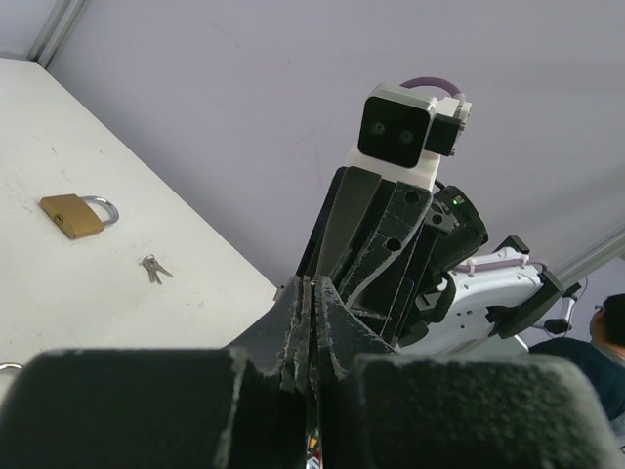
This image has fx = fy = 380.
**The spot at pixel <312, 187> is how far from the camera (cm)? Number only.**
76.2

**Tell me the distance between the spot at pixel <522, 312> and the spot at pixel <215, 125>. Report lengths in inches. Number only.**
24.3

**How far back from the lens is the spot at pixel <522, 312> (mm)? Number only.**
484

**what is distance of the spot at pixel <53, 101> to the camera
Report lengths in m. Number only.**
0.671

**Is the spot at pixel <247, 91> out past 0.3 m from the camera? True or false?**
true

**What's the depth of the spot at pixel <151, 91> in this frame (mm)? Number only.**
746

